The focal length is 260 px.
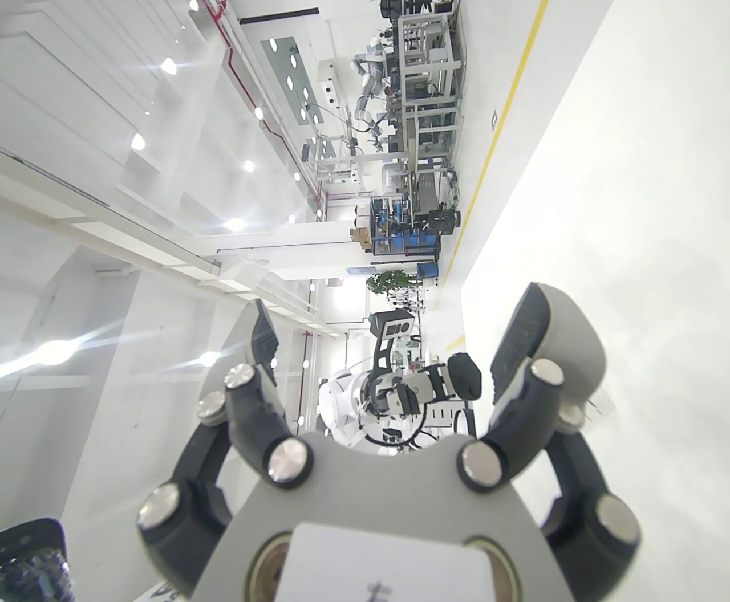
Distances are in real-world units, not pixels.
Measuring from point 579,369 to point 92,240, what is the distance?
4757mm

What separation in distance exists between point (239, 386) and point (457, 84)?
14.755ft

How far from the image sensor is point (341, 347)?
713.8cm

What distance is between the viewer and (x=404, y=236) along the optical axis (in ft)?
17.029

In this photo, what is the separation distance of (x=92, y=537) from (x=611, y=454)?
590.8cm

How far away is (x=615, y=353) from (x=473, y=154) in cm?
334.4

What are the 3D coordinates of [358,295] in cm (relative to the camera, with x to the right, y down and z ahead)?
(-78.7, 37.0, 705.9)

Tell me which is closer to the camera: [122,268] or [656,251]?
[656,251]

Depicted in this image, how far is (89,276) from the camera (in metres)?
3.522

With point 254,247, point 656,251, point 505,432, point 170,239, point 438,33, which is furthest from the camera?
point 254,247

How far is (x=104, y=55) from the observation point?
2.948 metres

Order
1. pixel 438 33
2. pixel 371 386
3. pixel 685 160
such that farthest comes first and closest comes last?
1. pixel 438 33
2. pixel 371 386
3. pixel 685 160

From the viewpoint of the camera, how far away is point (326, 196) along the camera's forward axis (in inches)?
254.33

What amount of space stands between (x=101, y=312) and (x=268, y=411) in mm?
5199

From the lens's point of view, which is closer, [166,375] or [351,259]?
[166,375]

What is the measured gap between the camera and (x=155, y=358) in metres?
3.863

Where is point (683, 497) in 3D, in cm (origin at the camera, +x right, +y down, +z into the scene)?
(21.0, 15.3, 17.7)

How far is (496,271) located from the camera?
1.849ft

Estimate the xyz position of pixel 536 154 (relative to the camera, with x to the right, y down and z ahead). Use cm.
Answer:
(21.9, -18.5, 37.0)

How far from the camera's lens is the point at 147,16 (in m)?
3.322

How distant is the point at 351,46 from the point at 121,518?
8042 mm

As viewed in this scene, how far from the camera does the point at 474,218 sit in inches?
126.20

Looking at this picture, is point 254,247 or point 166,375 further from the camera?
point 254,247
